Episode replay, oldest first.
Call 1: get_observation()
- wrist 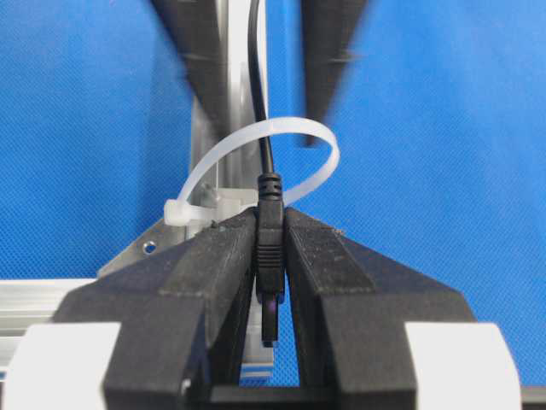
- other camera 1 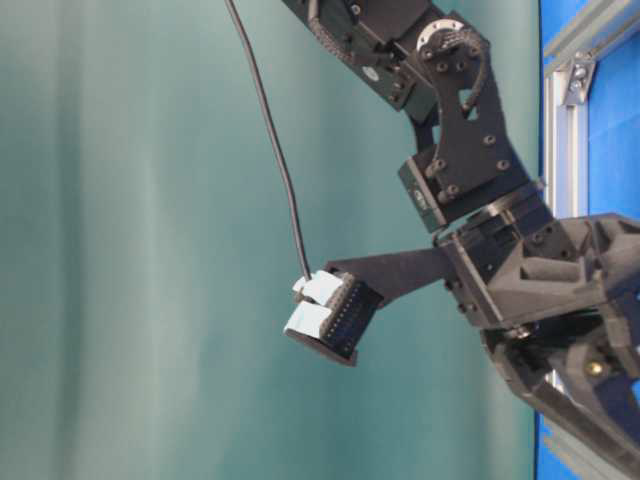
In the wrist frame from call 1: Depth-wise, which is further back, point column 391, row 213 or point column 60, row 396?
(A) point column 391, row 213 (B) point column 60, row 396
A
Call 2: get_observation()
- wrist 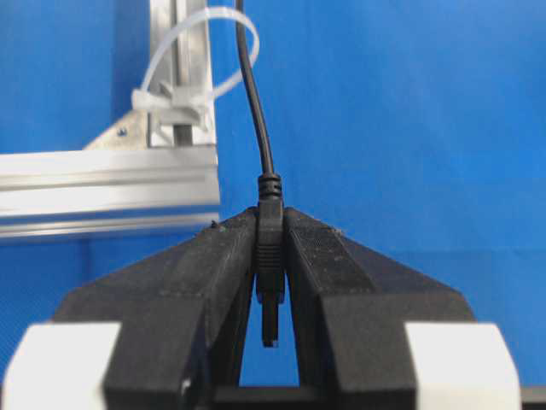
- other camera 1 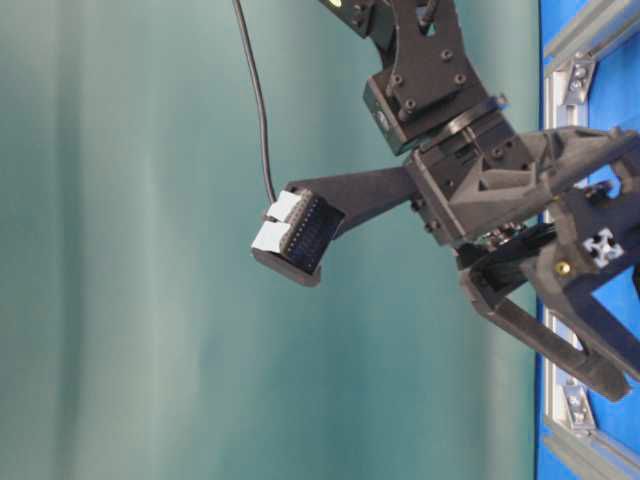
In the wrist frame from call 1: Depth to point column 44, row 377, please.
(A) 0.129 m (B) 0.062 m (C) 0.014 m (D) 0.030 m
B
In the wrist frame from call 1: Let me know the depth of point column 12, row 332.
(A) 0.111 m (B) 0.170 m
B
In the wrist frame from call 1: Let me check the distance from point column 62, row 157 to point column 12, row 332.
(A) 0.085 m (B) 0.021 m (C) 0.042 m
A
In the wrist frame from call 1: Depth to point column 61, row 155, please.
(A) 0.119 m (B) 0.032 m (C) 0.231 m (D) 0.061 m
C
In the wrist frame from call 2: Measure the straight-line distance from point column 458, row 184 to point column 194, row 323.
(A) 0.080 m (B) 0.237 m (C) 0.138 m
B
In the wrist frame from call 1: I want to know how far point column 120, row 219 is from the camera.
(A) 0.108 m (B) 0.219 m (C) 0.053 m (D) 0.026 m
B
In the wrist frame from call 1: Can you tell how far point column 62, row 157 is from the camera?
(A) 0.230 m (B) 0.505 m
A
